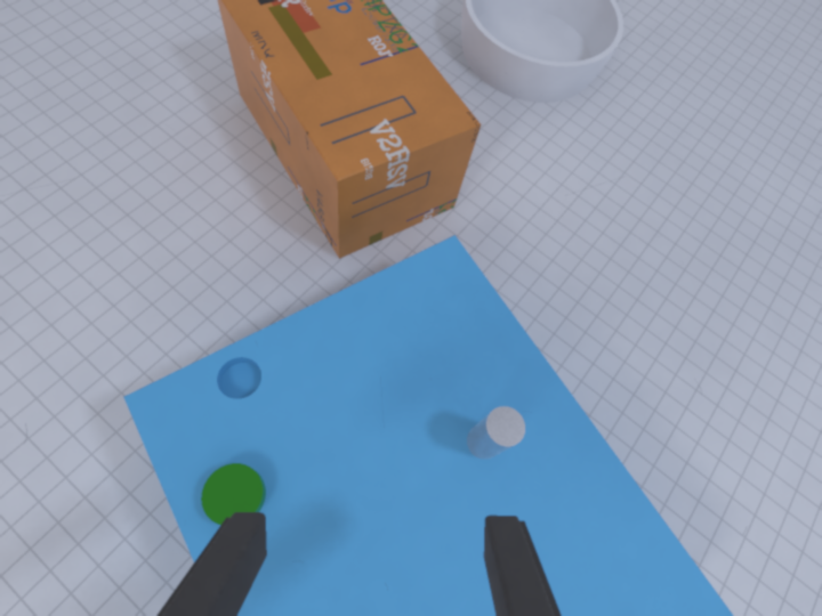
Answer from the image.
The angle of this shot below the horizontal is 65 deg.
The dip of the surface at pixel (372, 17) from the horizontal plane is 0 deg.
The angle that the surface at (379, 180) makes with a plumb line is 0 deg.
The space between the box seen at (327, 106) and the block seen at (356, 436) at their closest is 4 centimetres.
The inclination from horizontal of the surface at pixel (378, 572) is 0 deg.
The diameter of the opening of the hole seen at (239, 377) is 2 centimetres.
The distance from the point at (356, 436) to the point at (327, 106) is 16 centimetres.
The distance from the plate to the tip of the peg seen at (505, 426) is 3 centimetres.
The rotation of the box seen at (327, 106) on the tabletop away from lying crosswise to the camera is 59 deg.
